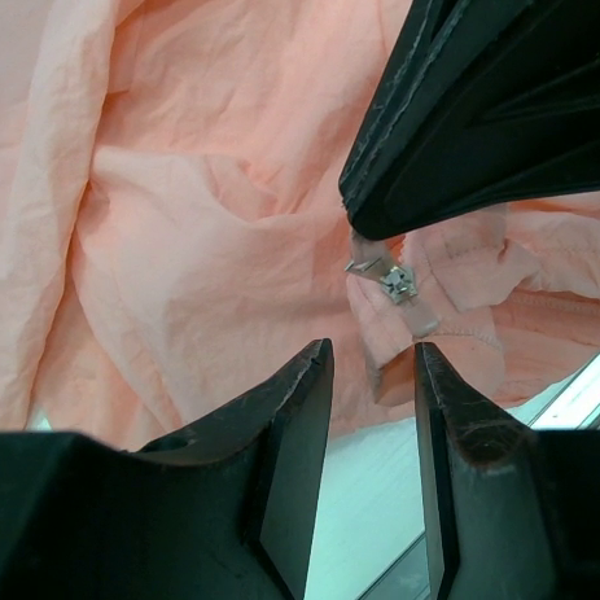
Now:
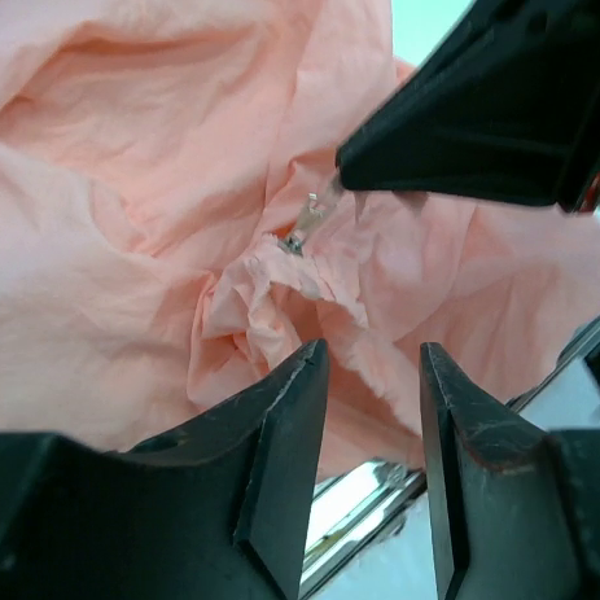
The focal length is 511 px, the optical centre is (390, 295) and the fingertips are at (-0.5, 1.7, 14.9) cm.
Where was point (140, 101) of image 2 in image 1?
[222, 41]
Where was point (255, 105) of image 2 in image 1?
out of view
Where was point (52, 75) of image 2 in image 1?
[130, 55]
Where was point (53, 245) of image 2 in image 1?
[194, 238]
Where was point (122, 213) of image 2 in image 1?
[245, 178]
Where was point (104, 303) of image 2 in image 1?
[260, 280]
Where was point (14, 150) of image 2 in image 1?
[130, 152]
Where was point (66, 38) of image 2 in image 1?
[115, 8]
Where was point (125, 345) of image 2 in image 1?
[296, 310]
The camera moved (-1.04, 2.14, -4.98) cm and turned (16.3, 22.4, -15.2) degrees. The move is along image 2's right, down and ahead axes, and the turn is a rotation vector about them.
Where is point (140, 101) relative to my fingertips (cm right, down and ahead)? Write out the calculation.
Match in image 1: (222, 41)
Lens distortion: small
Without the rotation = (222, 41) rotated by (-16.3, -22.4, 15.2) degrees = (61, 109)
Shift in x = 61 − 140 = -79 px
Pixels from centre = 61 − 390 = -329 px
Depth = (focal length × move right − pixels from centre × move ahead) ÷ shift = (511 × (-1.04) − (-329) × (-4.98)) ÷ (-79) = (-531.44 − 1638.42) ÷ (-79) = -2169.86 ÷ (-79) = 27.5 cm
Right of the camera ≈ -13.6 cm
Down from the camera ≈ -10.6 cm
Offset = (right, down, depth) − fingertips = (-13.6, -10.6, 27.5) − (-0.5, 1.7, 14.9) = (-13.1, -12.3, 12.6) cm
If I closed now, would that point be between the fingertips? no
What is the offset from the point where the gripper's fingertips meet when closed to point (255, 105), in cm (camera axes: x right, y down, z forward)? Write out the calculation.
Match in image 1: out of view, so can't triangulate
Depth ≈ 32.3 cm
Right of the camera = (x − centre x) × depth ÷ focal length = (255 − 390) × 32.3 ÷ 511 = -8.5 cm
Down from the camera = (y − centre y) × depth ÷ focal length = (105 − 295) × 32.3 ÷ 511 = -12.0 cm
Offset = (right, down, depth) − fingertips = (-8.5, -12.0, 32.3) − (-0.5, 1.7, 14.9) = (-8.0, -13.7, 17.4) cm
If I closed now, would that point be between the fingertips? no
